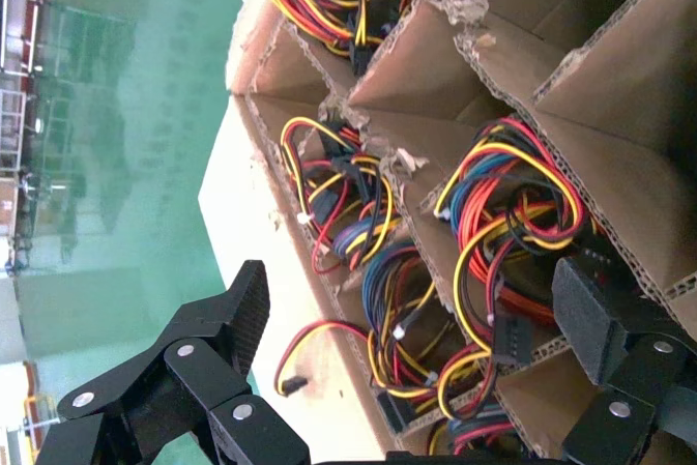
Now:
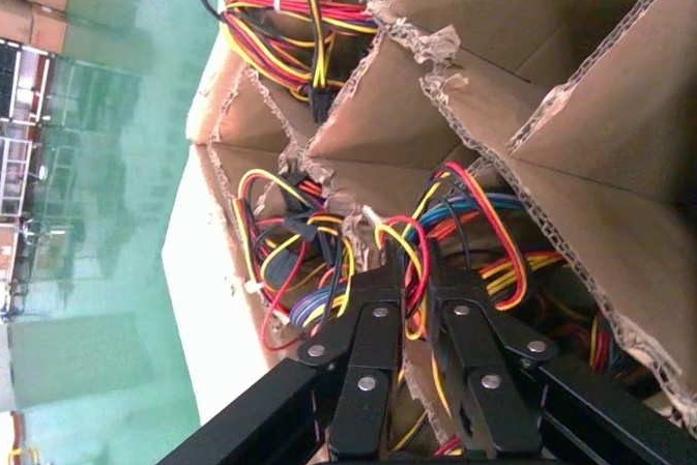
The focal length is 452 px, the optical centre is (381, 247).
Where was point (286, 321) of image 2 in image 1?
[326, 251]
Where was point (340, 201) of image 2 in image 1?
[376, 144]
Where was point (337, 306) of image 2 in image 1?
[377, 233]
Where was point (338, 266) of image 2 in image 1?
[377, 200]
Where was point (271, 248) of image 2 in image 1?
[313, 187]
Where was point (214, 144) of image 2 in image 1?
[252, 94]
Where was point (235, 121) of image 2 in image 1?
[272, 73]
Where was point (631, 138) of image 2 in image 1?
[631, 92]
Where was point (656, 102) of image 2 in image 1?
[654, 61]
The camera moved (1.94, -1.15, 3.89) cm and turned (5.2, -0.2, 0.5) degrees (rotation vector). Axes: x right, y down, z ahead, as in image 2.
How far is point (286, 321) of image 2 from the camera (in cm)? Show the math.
Same point in image 1: (326, 251)
Lens distortion: small
Corrected for the turn = (326, 251) rotated by (-5.2, 0.2, -0.5) degrees = (328, 293)
Shift in x = 328 − 286 = 42 px
Pixels from centre = 328 − 381 = -53 px
Depth = (focal length × move right − pixels from centre × move ahead) / shift = (452 × 1.94 − (-53) × 3.89) / 42 = (876.88 − (-206.17)) / 42 = 1083.05 / 42 = 25.8 cm
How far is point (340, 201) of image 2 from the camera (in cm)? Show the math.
Same point in image 1: (376, 144)
Lens distortion: small
Corrected for the turn = (376, 144) rotated by (-5.2, 0.2, -0.5) degrees = (377, 186)
Shift in x = 377 − 340 = 37 px
Pixels from centre = 377 − 381 = -4 px
Depth = (focal length × move right − pixels from centre × move ahead) / shift = (452 × 1.94 − (-4) × 3.89) / 37 = (876.88 − (-15.56)) / 37 = 892.44 / 37 = 24.1 cm
